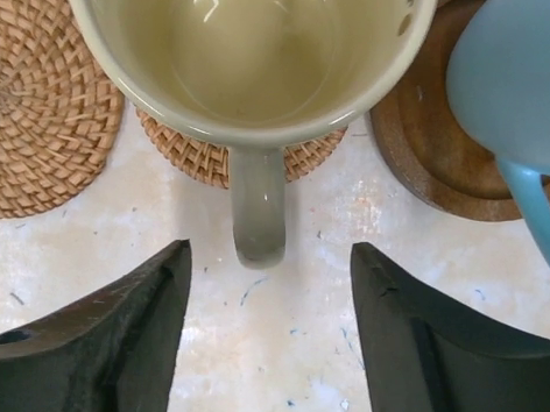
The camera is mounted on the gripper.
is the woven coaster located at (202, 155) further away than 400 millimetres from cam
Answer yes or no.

no

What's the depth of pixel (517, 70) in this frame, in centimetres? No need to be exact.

around 13 centimetres

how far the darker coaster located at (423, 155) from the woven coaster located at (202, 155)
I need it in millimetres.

around 95 millimetres

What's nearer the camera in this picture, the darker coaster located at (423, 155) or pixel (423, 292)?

pixel (423, 292)

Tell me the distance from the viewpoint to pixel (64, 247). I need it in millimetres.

around 201 millimetres

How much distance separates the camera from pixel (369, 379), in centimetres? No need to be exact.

around 12 centimetres

